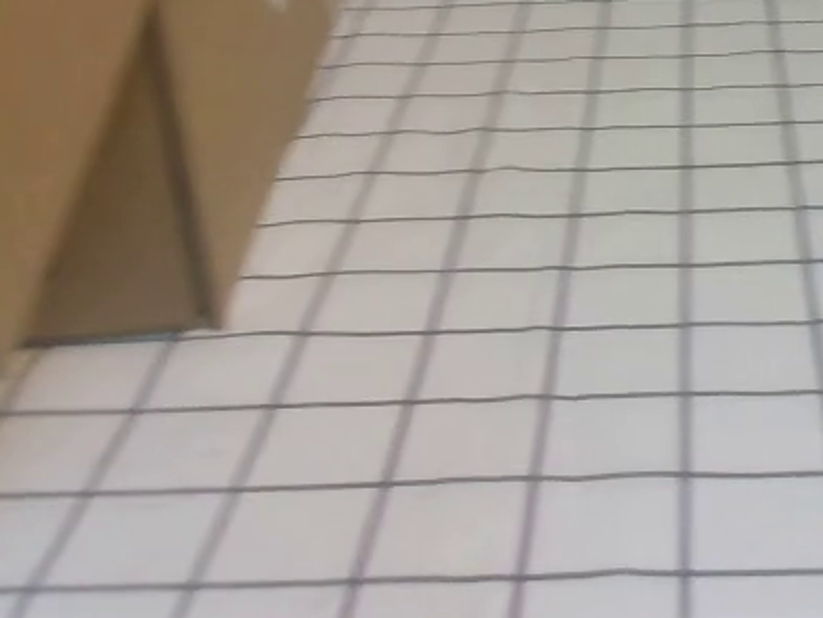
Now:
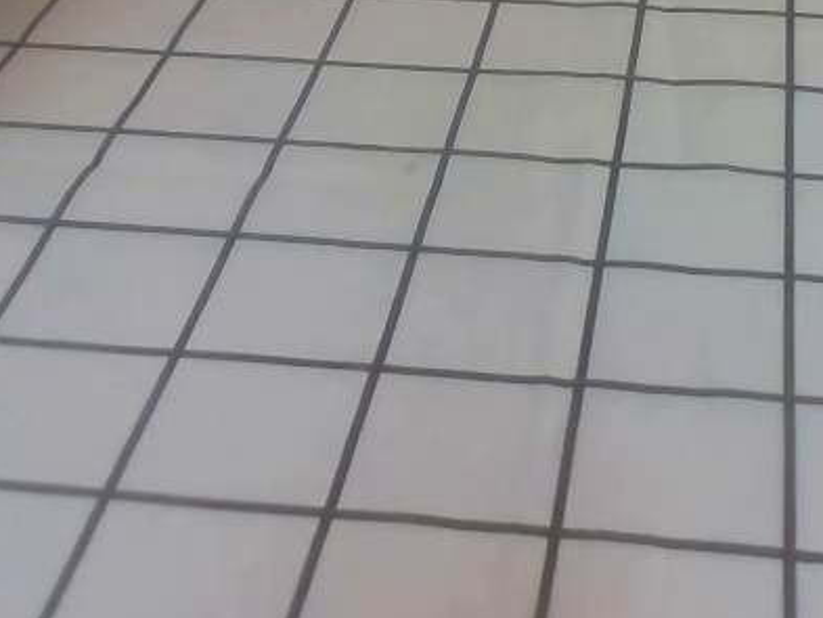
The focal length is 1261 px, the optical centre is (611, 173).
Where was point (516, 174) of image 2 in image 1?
[427, 605]
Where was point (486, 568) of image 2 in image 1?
out of view
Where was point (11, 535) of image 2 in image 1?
out of view
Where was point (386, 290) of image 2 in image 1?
out of view
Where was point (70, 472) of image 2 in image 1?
out of view
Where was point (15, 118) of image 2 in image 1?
out of view
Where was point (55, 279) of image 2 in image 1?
out of view
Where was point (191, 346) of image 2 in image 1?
out of view
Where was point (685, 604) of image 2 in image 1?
out of view
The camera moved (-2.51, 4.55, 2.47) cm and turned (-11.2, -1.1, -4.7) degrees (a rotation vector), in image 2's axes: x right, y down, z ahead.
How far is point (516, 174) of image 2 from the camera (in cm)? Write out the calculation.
Same point in image 1: (427, 605)
Lens distortion: small
Without the rotation = (427, 605) rotated by (11.2, 1.1, 4.7) degrees = (436, 329)
Shift in y = 329 - 174 = 155 px
Pixels from centre = 329 - 173 = 156 px
Depth = (focal length * move down - pixels from centre * move ahead) / shift = (1261 * 4.55 - 156 * 2.47) / 155 = (5737.55 - 385.32) / 155 = 5352.23 / 155 = 34.5 cm
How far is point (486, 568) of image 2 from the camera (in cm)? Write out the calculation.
Same point in image 1: out of view, so can't triangulate
Depth by eye ≈ 25.9 cm
